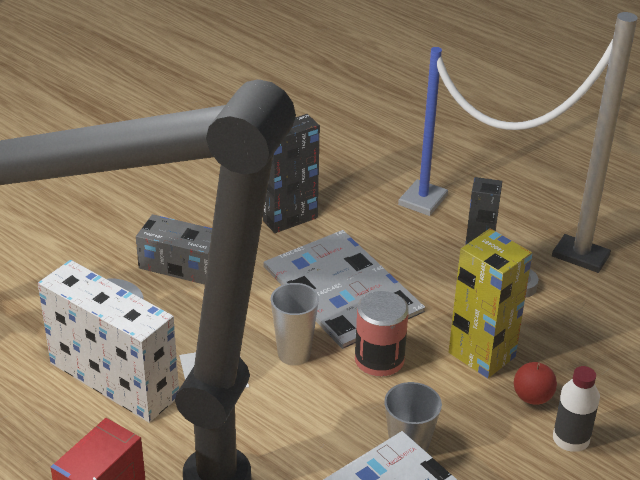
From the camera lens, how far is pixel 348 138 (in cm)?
233.4

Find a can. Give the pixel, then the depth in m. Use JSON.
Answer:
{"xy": [381, 333], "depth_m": 1.794}

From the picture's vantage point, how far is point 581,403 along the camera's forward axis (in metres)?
1.692

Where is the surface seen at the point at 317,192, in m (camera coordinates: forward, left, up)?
(2.109, 0.004, 0.080)

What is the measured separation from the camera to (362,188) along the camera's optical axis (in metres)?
2.214

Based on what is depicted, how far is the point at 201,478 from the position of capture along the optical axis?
165.1 centimetres

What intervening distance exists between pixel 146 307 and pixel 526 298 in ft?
2.054

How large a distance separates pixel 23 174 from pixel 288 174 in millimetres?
668

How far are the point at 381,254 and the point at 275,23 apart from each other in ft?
2.578

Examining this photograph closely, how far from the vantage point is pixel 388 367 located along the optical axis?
1.839m

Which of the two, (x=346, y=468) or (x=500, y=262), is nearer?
(x=346, y=468)

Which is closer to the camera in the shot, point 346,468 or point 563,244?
point 346,468

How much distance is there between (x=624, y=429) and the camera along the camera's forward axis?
70.16 inches

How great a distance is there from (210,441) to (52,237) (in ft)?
2.096

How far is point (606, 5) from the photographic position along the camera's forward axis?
2754 mm

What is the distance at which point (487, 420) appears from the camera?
179.0 cm

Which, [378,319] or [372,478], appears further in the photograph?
[378,319]

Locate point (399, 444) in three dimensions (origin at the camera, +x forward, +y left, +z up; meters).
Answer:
(1.641, -0.104, -0.266)

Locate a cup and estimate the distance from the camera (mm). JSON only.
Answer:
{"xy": [294, 321], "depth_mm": 1800}
